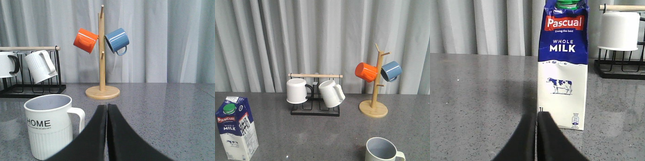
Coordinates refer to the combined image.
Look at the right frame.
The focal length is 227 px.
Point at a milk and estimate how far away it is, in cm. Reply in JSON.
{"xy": [562, 61], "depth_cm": 32.8}
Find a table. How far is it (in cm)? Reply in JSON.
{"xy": [448, 110], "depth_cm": 40.8}
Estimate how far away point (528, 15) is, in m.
0.775
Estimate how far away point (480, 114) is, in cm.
39.5
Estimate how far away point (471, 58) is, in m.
0.738
